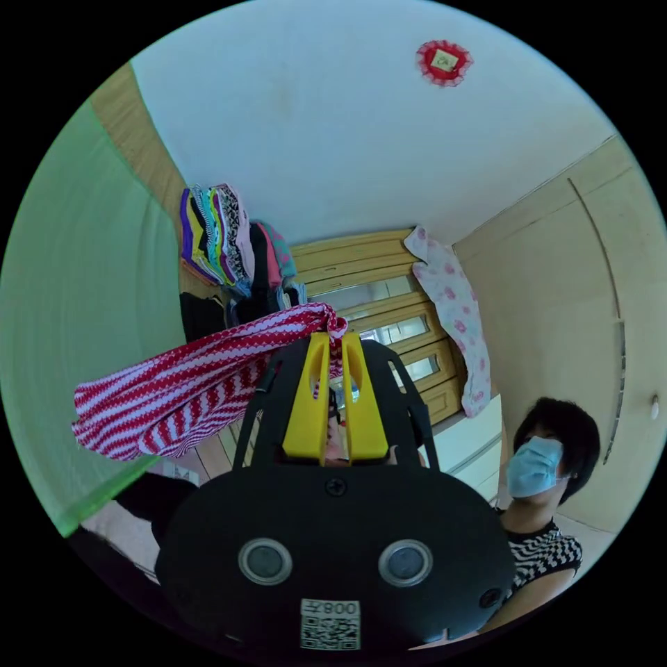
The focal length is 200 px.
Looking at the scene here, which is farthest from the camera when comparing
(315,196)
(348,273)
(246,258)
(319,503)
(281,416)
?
(348,273)

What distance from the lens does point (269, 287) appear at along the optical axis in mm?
1026

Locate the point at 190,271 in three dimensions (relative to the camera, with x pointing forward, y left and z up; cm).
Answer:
(60.3, 56.6, 26.6)

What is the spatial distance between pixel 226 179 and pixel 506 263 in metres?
2.43

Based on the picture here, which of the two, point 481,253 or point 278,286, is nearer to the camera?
point 278,286

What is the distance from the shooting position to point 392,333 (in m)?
1.58

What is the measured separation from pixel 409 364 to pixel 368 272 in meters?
0.84

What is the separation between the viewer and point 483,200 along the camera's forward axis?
1.17 m

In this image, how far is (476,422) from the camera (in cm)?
157.3

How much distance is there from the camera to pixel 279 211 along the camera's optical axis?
101.2 cm

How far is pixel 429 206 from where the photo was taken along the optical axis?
127.6cm

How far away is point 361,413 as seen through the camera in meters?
0.07

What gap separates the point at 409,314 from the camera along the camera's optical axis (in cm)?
158.0

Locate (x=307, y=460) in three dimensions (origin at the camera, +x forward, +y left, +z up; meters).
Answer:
(0.061, 0.011, -0.042)

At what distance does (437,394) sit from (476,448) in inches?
34.65

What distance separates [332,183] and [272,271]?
24.13 inches

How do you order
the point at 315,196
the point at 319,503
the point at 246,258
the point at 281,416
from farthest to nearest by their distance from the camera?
the point at 315,196
the point at 246,258
the point at 281,416
the point at 319,503

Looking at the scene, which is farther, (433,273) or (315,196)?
(433,273)

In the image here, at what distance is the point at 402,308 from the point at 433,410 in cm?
93.9

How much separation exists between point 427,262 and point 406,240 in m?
0.27

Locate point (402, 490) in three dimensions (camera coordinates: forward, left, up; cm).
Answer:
(4.5, -1.9, -4.4)

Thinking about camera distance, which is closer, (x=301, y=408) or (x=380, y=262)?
(x=301, y=408)

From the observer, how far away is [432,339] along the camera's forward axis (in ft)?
5.21
